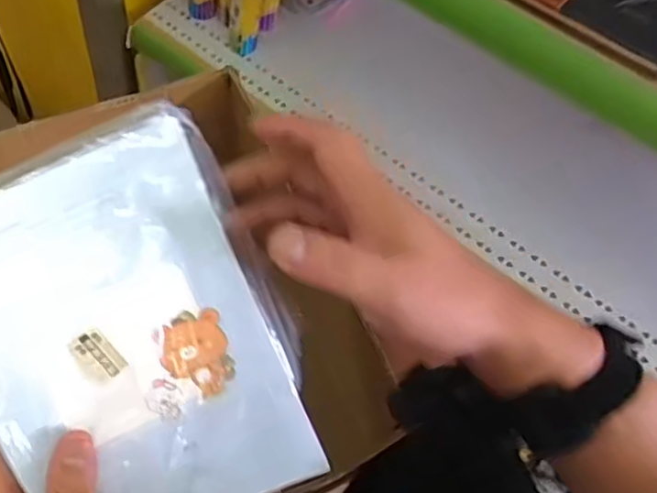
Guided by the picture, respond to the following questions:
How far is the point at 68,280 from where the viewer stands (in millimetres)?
263

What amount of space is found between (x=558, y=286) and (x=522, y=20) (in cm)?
33.0

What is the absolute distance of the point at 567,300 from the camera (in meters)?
0.721

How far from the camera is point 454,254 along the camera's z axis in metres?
0.291

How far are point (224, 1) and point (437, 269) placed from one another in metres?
0.615

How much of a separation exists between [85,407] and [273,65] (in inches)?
26.52

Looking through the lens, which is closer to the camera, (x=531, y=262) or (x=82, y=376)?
(x=82, y=376)

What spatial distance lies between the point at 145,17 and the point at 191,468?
0.644 m

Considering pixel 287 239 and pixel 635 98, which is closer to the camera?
pixel 287 239

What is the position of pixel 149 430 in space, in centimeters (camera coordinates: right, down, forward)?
(-8.2, 8.3, 28.7)

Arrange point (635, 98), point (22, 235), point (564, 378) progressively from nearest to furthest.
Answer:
1. point (22, 235)
2. point (564, 378)
3. point (635, 98)

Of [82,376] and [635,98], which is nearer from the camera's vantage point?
[82,376]

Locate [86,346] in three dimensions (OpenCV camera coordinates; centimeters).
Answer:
(-10.5, 4.3, 26.8)

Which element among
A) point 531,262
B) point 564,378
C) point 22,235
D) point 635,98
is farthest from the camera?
point 531,262

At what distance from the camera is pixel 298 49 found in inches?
33.38

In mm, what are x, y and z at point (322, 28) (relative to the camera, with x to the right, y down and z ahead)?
(-16, -270, 832)

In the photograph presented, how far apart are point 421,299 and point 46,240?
15.6cm

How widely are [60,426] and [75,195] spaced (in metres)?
0.100

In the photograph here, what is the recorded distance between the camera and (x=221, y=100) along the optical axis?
0.558m

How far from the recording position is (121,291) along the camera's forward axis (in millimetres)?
273

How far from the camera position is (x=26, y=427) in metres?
0.259

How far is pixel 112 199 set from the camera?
26.4 centimetres

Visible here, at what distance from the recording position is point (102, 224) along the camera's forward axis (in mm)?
265
